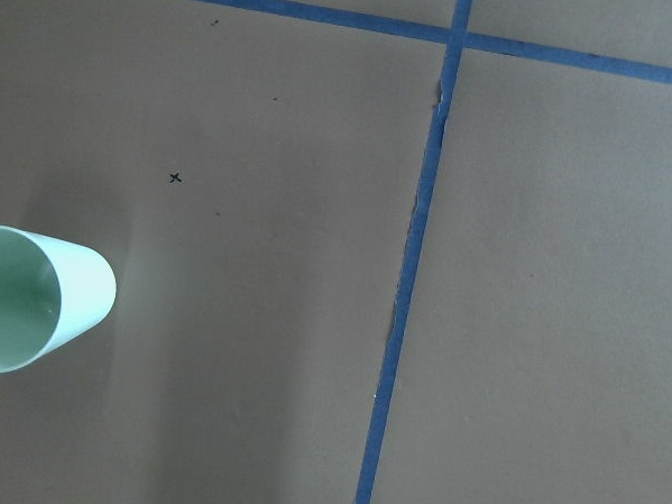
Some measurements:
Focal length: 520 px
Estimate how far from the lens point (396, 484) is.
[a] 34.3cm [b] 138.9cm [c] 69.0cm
[a] 34.3cm
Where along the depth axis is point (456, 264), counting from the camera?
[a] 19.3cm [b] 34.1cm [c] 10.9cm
[b] 34.1cm
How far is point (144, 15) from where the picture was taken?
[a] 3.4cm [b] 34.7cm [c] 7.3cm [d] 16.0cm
[b] 34.7cm
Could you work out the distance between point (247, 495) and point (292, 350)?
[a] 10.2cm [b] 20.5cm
[a] 10.2cm
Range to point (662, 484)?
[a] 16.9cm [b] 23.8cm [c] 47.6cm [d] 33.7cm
[d] 33.7cm
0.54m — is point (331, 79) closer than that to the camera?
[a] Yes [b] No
[a] Yes
